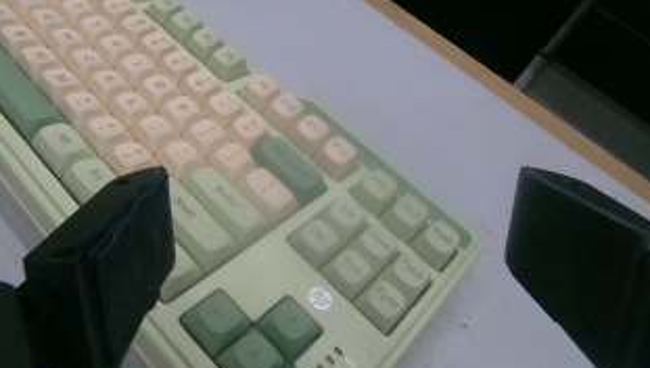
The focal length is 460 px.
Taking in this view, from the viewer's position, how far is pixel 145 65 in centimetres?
23.0

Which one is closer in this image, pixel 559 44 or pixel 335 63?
pixel 335 63

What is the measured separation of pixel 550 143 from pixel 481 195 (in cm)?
14.0

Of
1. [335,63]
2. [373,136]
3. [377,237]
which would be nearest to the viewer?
[377,237]

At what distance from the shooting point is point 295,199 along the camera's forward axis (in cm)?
20.7

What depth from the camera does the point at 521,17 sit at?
158.7cm

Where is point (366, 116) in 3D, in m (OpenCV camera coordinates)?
(0.030, -0.050, 0.334)

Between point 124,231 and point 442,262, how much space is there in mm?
166

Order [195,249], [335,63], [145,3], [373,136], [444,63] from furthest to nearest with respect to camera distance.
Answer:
[444,63]
[335,63]
[373,136]
[145,3]
[195,249]

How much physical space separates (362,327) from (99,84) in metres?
0.164

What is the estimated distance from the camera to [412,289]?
194mm

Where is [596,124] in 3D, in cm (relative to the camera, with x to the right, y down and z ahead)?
(91.1, -20.1, 155.9)

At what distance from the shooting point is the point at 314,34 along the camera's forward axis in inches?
15.45

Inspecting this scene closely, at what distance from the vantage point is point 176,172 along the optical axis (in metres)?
0.196

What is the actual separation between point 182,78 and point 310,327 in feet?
0.478

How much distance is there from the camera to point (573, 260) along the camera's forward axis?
0.084m

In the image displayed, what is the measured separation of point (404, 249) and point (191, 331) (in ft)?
0.331

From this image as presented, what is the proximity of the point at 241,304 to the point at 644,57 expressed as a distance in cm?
165.7

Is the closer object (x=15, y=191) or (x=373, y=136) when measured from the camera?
(x=15, y=191)

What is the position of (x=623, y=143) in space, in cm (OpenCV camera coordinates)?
(99.2, -13.6, 154.7)

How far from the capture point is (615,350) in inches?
2.96

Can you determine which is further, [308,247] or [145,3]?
[145,3]

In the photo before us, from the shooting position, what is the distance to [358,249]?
20.1 centimetres
